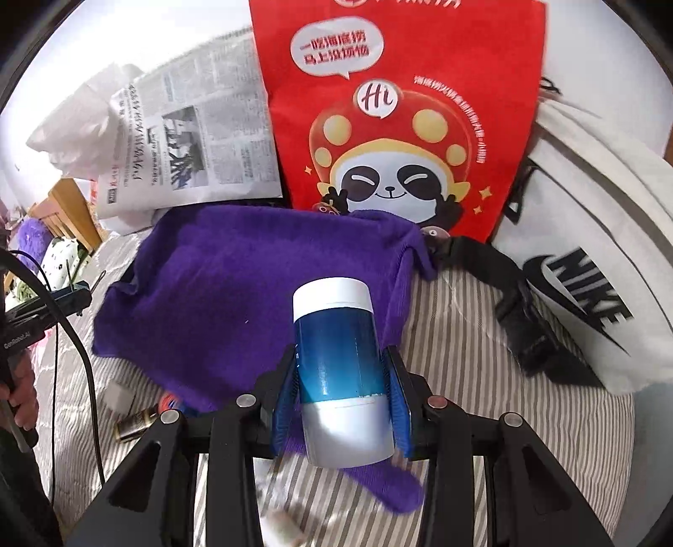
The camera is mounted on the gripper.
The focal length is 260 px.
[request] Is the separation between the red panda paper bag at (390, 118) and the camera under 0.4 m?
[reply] Yes.
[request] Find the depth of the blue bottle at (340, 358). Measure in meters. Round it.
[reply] 0.09 m.
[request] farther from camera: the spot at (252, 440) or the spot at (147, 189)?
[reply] The spot at (147, 189).
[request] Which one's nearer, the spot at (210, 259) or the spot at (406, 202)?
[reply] The spot at (406, 202).
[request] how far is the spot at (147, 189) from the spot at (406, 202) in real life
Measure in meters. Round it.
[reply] 0.31 m.
